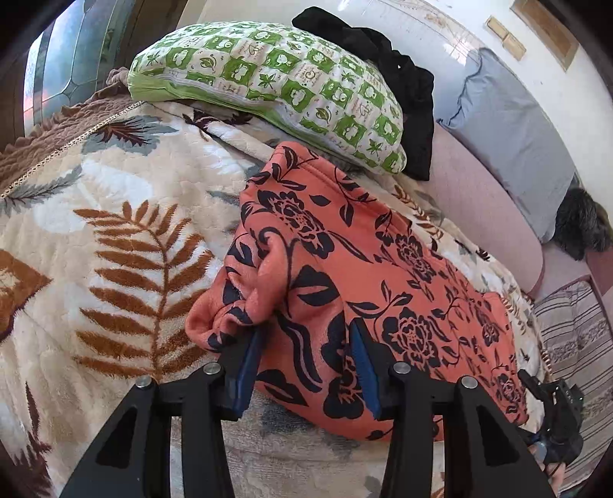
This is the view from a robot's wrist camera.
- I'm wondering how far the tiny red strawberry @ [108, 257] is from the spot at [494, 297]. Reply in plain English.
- I'd need a view that shows the tiny red strawberry, and this one doesn't.
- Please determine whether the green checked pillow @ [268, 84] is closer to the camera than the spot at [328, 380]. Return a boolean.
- False
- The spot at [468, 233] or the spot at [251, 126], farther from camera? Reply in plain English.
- The spot at [468, 233].
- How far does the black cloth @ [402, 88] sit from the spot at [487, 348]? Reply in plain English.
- approx 0.529 m
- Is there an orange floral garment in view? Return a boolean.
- True
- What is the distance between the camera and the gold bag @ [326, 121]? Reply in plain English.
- I can't answer that: there isn't a gold bag in the photo.
